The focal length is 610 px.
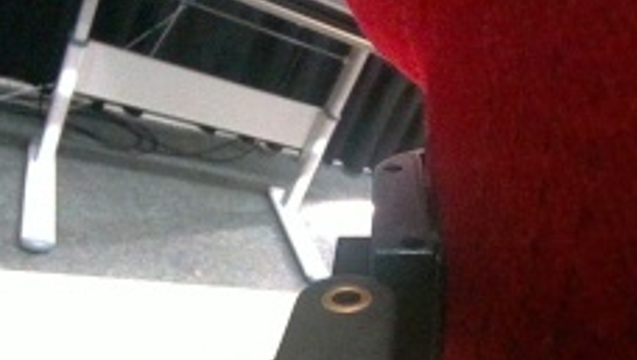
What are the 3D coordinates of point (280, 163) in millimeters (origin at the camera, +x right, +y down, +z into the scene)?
(-136, -64, 2352)

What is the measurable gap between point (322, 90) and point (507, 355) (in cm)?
198.3

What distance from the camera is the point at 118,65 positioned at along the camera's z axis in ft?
5.440

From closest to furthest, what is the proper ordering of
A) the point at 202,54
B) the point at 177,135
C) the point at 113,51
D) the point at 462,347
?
1. the point at 462,347
2. the point at 113,51
3. the point at 202,54
4. the point at 177,135

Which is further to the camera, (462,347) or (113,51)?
(113,51)

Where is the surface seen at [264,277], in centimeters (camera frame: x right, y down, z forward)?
(-14.1, 26.4, 166.3)

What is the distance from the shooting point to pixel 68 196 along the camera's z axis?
163.8 centimetres

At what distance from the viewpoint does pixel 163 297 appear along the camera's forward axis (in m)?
0.541

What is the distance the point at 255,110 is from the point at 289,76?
207mm

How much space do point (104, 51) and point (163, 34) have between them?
0.231 meters

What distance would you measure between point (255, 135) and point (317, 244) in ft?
1.266

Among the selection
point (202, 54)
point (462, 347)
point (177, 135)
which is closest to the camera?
point (462, 347)

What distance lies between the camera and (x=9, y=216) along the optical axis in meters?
1.500

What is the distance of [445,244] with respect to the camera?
8.9 cm

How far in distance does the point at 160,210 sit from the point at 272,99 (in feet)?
1.475

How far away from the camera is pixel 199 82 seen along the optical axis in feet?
5.716

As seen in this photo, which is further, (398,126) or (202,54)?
(398,126)

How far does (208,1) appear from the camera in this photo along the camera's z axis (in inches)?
69.94

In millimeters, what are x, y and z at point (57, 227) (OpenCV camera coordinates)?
(-609, 112, 1509)

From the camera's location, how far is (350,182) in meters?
2.433

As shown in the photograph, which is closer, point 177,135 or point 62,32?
point 62,32

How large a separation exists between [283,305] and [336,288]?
0.533 meters

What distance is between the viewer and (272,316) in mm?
576
